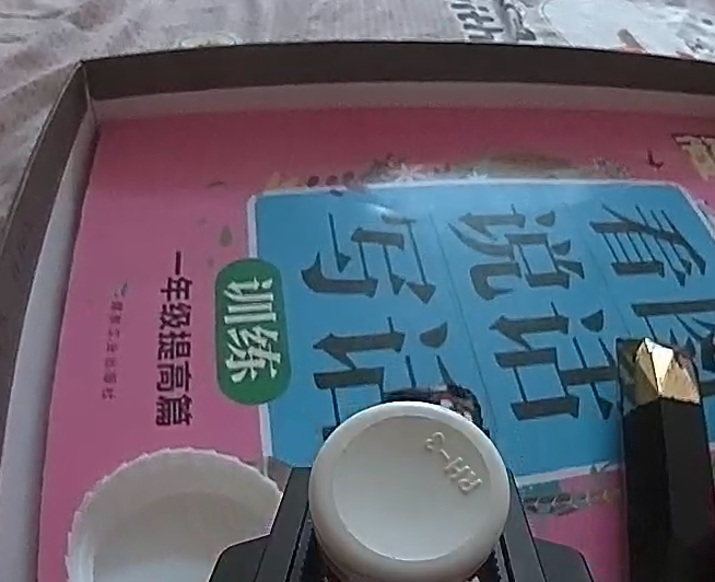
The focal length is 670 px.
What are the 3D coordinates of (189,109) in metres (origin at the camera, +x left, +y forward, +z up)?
(0.066, 0.251, 0.070)

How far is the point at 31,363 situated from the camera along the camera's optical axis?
16.7 cm

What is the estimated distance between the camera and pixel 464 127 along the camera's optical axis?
0.26 metres

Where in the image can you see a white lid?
(168, 544)

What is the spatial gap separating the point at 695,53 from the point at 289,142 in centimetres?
26.9

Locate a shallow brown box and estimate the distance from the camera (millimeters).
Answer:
(70,177), 214 millimeters

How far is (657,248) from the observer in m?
0.22

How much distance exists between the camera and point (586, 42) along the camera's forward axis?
34.0cm

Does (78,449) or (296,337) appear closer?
(78,449)

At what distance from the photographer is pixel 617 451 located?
0.550 feet

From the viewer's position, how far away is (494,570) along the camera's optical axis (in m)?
0.09

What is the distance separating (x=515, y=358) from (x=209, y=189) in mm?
117

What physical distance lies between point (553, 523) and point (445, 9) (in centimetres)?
28.8

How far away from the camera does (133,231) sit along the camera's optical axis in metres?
0.21

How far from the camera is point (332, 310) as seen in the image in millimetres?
195

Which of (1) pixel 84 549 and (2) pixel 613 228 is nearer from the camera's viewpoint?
(1) pixel 84 549

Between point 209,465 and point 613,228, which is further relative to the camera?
point 613,228

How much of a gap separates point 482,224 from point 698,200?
0.10 meters

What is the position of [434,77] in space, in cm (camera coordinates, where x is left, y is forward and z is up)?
(-3.0, 25.9, 8.5)

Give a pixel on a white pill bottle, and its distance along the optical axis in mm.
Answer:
(403, 505), 85 mm
